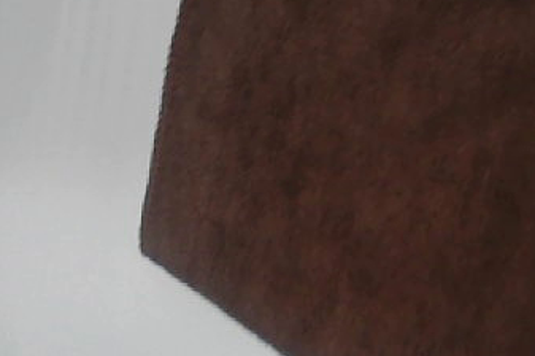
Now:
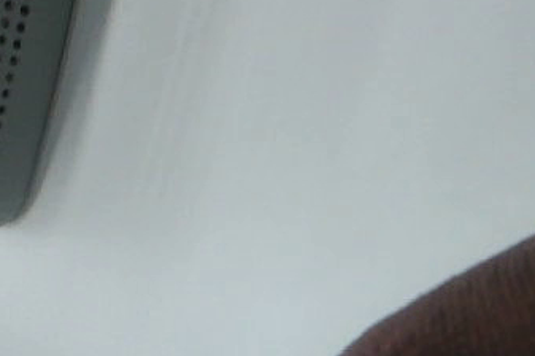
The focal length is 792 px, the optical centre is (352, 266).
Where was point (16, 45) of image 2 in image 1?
out of view
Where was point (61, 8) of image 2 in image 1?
out of view
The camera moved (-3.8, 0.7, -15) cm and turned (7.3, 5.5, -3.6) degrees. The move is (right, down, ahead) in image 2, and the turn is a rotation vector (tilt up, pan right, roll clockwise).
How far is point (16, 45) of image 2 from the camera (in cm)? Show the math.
Same point in image 1: out of view, so can't triangulate
Estimated depth ≈ 46.7 cm
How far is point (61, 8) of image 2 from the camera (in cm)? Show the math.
Same point in image 1: out of view, so can't triangulate
Estimated depth ≈ 47.6 cm
